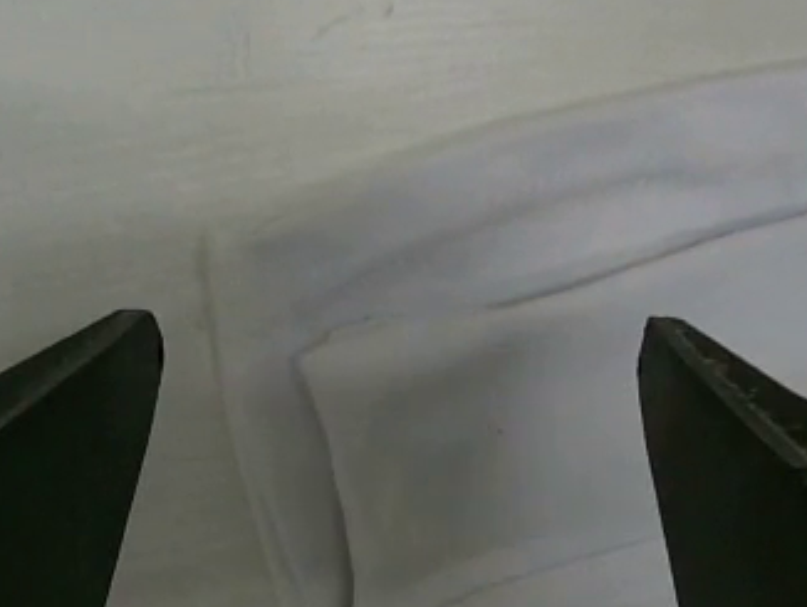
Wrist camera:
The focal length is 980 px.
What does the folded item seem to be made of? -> It seems to be made of thin, pale cloth.
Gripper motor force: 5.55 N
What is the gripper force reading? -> The gripper force reads 5.55 N.
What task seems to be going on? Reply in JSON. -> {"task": "handling or folding a piece of fabric", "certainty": "likely"}
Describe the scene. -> A pale, folded piece of fabric lies on a whitish surface, with its layered corner near the middle of the view. Two dark gripper fingers come in from the left and right edges. The picture is somewhat dim and blurry.
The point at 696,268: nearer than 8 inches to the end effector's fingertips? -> Yes.
